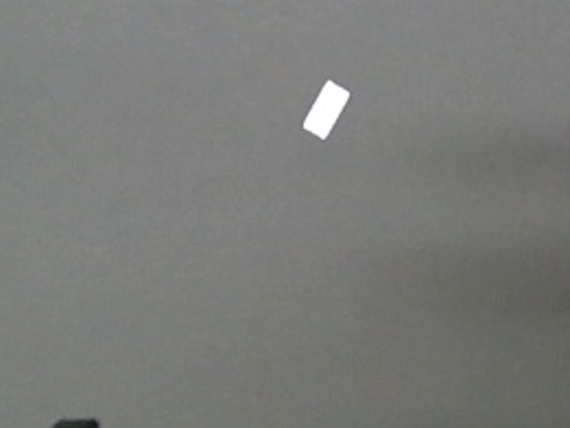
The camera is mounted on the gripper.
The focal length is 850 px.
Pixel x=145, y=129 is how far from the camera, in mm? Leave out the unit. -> 582
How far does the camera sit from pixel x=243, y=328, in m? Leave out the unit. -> 0.62
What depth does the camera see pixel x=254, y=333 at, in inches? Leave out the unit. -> 25
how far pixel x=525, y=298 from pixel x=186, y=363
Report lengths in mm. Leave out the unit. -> 249
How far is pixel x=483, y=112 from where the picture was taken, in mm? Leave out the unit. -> 546
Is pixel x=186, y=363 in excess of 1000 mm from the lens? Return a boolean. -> false
